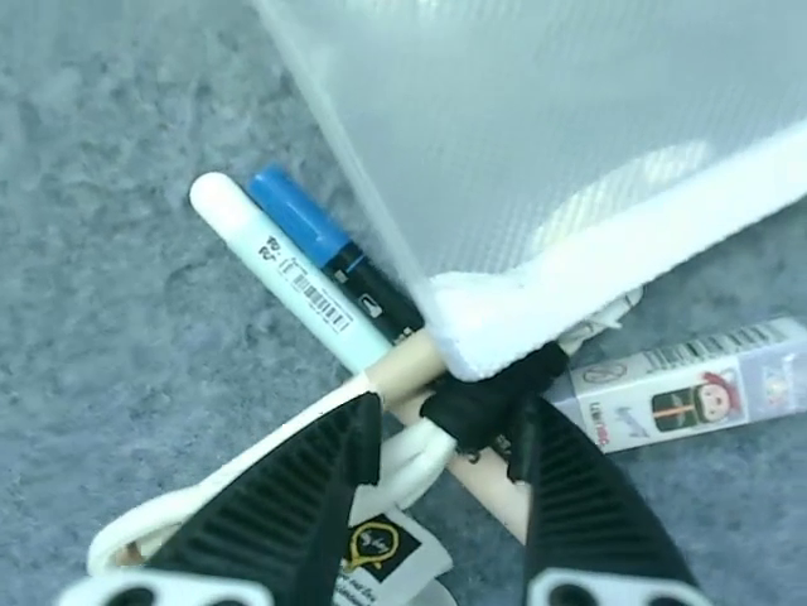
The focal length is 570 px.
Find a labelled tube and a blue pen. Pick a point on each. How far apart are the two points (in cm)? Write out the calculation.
Labelled tube: pixel (687, 380), depth ≈ 12.2 cm
Blue pen: pixel (314, 241), depth ≈ 13.0 cm
Offset across the image ≈ 8.7 cm
Depth offset = 13.0 - 12.2 = 0.8 cm
Total distance = √(offset across the image² + depth offset²) = √(8.7² + 0.8²) = 8.7 cm
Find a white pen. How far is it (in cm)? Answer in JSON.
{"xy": [272, 259], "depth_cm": 13.1}
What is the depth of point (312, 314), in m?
0.134
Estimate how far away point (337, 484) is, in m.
0.100
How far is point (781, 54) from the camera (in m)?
0.113
